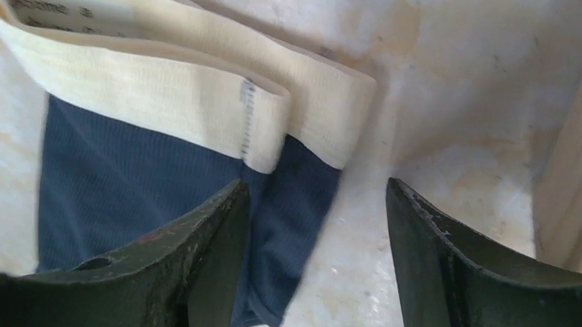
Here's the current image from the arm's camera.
Operator: Is it wrong to say the beige waistband seen at (168,68) isn't to the right of the white label seen at (66,11)?
Robot: yes
Operator: Gust hitting the beige waistband seen at (168,68) on its outward-facing side: would it move right or left in the photo?
Robot: right
Operator: If the picture loses rows of pixels from its top, does the beige waistband seen at (168,68) outlast the white label seen at (66,11)?
Robot: yes
